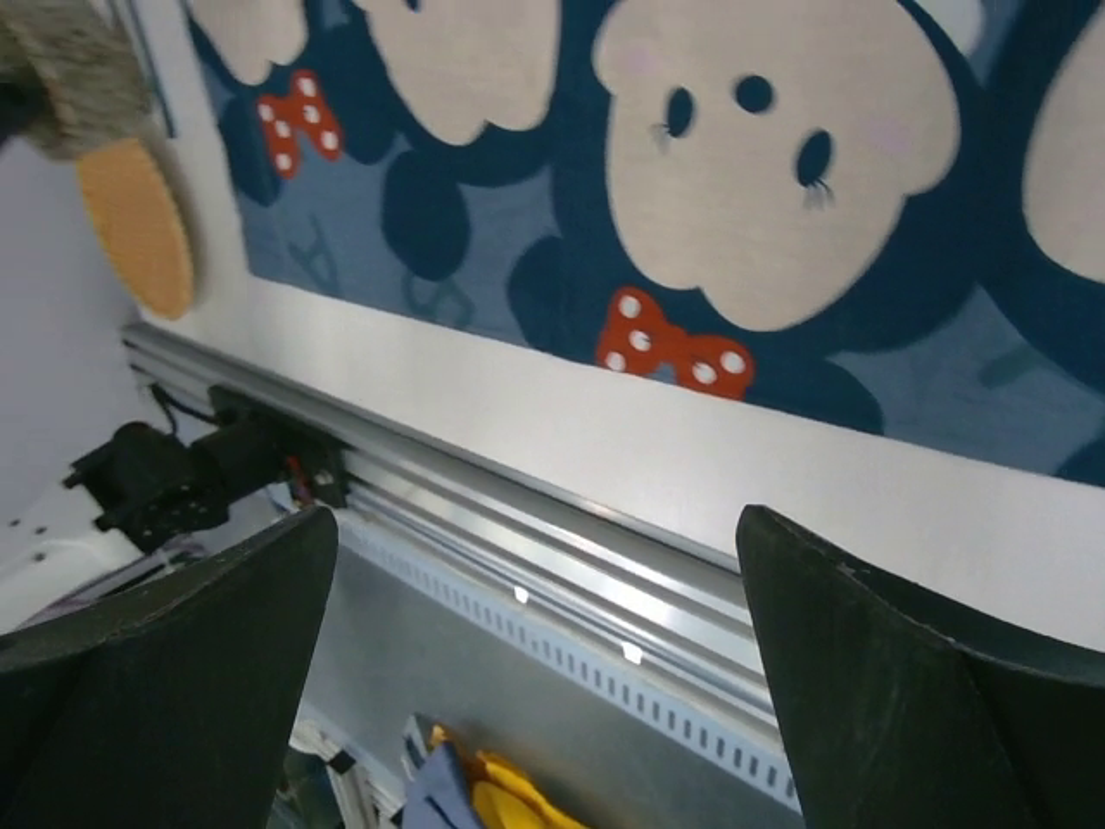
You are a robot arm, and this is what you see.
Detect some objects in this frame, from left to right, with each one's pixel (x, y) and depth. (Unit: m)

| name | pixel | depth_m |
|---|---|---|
| gray fuzzy object | [92, 80] | 0.284 |
| round wooden coaster | [135, 216] | 0.589 |
| blue cartoon placemat | [877, 216] | 0.232 |

